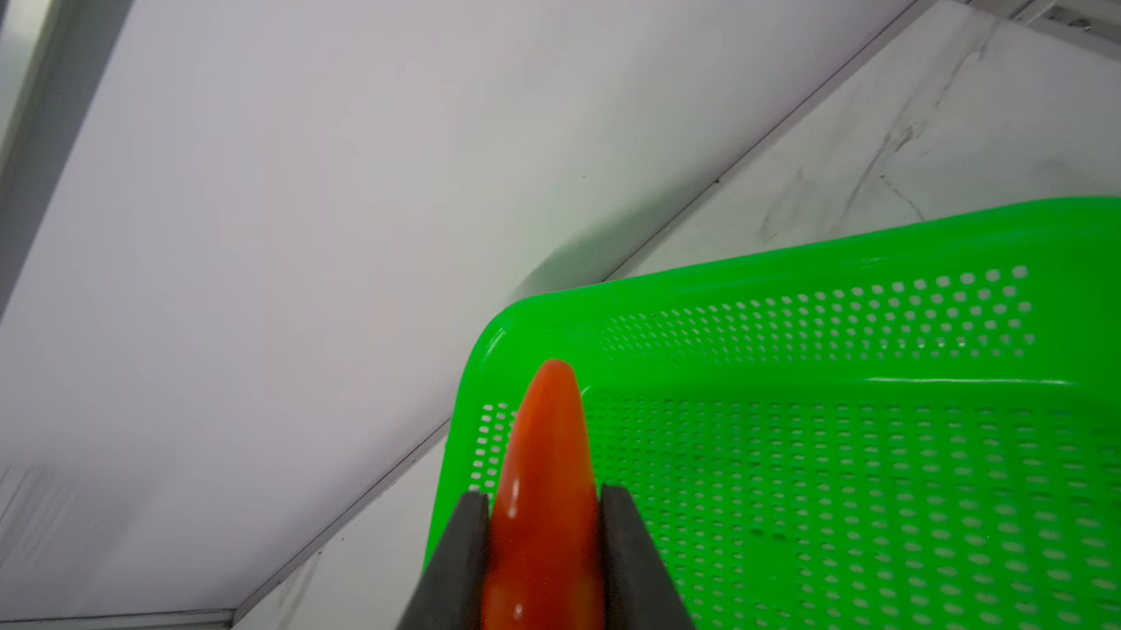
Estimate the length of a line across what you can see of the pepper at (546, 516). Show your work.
True span ≈ 1.8 cm
Opposite edges: (491, 516), (598, 516)
Apparent span = 598 - 491 = 107 px
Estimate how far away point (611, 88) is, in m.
0.316
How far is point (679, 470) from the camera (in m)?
0.306
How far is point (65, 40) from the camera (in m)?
0.214
